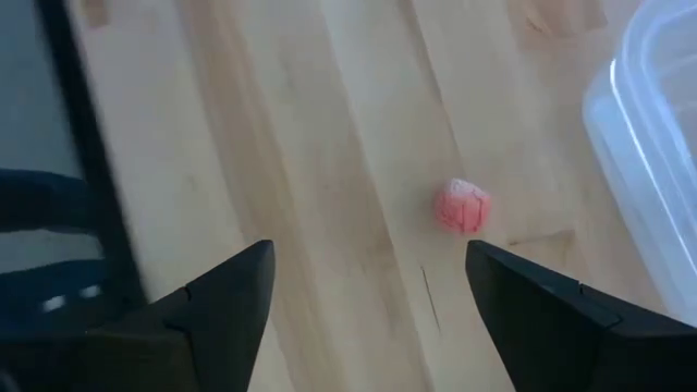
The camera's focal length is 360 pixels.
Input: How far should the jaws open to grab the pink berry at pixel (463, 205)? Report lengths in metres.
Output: Around 0.023 m
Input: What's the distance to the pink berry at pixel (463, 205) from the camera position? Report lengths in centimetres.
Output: Around 15.8 cm
